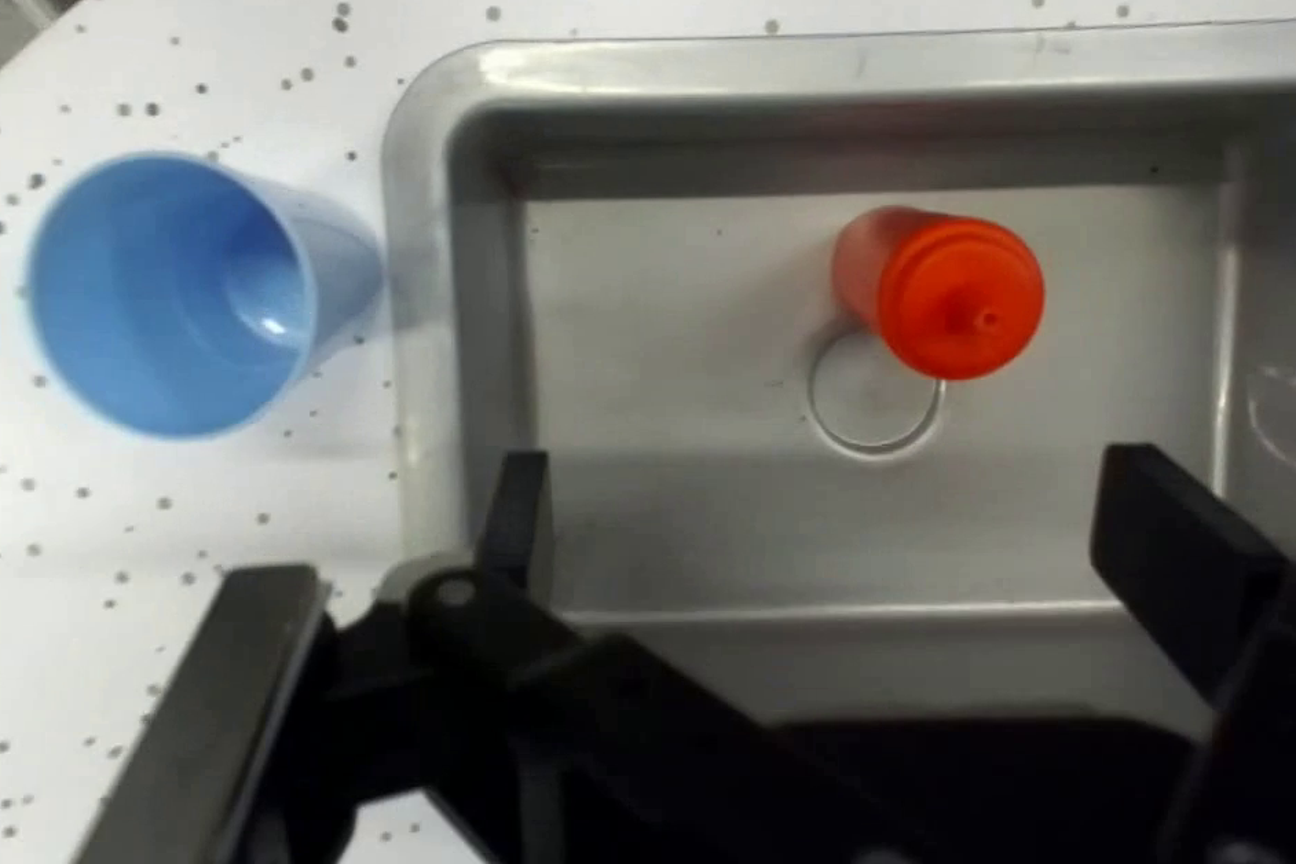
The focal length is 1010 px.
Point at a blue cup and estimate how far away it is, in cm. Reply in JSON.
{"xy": [168, 295], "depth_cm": 21.1}
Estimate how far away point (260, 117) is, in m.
0.231
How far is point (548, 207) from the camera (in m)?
0.291
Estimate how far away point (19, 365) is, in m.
0.244
